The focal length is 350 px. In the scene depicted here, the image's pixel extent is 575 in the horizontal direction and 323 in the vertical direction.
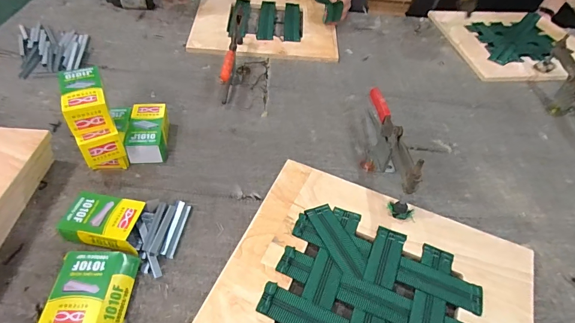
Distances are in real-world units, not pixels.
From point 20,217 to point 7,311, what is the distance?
16.0cm

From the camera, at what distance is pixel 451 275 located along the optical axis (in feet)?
1.775

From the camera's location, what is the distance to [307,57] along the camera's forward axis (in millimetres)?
969

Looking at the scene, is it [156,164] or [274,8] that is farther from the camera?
[274,8]

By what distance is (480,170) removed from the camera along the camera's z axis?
0.719 m

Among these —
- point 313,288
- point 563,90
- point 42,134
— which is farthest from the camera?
point 563,90

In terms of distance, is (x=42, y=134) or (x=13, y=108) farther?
(x=13, y=108)

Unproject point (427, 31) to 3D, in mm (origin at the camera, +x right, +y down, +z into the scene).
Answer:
(441, -411, 1140)

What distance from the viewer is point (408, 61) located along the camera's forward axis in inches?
39.94

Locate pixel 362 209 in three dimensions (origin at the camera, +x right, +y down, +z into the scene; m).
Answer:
(0.130, 0.085, 0.613)

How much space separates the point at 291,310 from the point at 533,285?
1.231 feet

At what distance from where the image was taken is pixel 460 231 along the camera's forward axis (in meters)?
0.595

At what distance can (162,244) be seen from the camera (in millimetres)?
534

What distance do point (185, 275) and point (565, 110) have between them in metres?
0.957

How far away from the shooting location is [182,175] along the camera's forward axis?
0.646m

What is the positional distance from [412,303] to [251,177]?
1.115 ft

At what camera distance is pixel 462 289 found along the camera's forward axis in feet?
1.712

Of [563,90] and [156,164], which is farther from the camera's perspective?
[563,90]

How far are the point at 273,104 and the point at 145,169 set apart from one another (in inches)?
12.84

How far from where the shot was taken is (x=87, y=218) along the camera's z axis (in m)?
0.530

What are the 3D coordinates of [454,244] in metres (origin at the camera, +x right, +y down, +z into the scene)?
(0.271, 0.136, 0.575)

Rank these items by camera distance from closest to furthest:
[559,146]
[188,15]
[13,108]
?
[13,108], [559,146], [188,15]

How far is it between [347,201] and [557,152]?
0.516m
